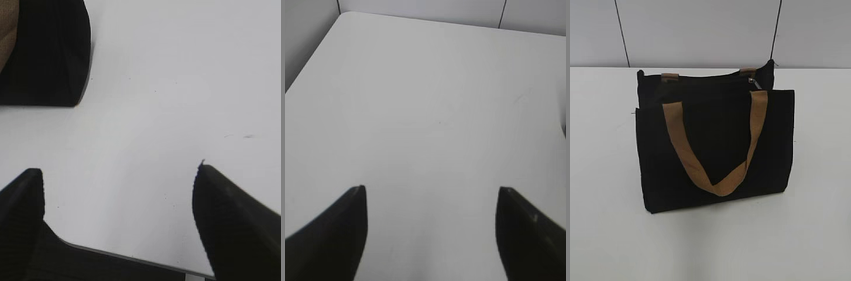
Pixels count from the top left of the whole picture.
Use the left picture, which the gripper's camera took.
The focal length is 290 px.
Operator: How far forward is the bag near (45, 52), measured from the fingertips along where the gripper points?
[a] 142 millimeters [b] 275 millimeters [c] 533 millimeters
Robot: [b] 275 millimeters
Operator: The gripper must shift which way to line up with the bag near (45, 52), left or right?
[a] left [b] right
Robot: [a] left
